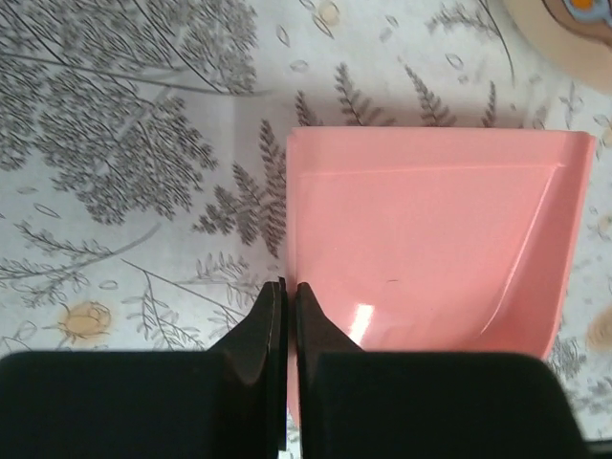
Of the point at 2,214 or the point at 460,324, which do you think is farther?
the point at 460,324

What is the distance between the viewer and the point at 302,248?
0.166 metres

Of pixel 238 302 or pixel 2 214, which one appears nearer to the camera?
pixel 2 214

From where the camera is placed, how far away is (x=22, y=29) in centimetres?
13.0

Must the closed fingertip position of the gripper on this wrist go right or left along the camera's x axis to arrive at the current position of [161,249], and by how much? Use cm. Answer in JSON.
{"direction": "left", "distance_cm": 5.6}

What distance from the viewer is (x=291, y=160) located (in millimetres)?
151

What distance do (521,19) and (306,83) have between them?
0.096 metres

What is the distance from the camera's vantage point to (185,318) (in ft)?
0.618

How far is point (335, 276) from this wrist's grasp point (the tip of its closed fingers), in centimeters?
3.2

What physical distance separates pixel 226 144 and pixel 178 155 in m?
0.019

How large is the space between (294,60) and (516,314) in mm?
161

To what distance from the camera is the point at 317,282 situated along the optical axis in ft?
0.570

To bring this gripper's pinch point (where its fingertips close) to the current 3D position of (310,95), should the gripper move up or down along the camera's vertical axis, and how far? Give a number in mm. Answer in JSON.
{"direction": "up", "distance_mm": 73}

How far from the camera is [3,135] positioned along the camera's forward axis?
14.0 centimetres

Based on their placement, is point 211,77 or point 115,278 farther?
point 115,278

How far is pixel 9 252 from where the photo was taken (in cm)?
15.6

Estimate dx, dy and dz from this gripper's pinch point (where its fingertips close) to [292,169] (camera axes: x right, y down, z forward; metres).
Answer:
(0.000, -0.042, 0.003)

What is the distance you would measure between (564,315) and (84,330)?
27.4 cm

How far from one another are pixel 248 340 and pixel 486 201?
0.137 meters

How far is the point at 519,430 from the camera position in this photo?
3.1 cm

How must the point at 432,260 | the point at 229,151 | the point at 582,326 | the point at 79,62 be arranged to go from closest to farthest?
the point at 79,62, the point at 229,151, the point at 432,260, the point at 582,326

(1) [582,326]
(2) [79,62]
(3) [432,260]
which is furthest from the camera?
(1) [582,326]

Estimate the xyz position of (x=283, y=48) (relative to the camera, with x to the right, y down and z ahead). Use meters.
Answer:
(-0.009, -0.068, 0.154)

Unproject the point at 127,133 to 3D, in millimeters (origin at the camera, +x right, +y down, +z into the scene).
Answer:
(-66, -36, 151)

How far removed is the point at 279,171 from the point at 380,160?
0.041 m

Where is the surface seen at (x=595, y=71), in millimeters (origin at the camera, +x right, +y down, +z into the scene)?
(134, -74, 193)

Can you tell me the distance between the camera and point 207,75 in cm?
15.0
